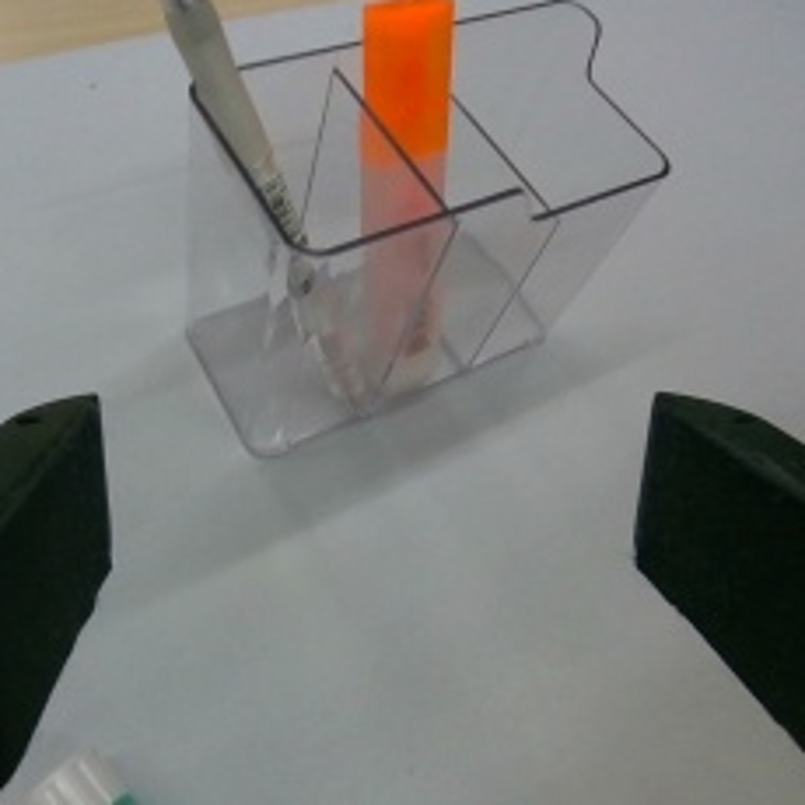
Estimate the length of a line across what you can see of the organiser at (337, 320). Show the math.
Physical span: about 14.0 cm
Opposite edges: (191, 289), (622, 113)
Span in pixels = sqrt((622 - 191)^2 + (289 - 113)^2) = 466 px
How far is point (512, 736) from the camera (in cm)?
21.1
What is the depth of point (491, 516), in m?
0.246
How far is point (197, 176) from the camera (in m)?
0.200
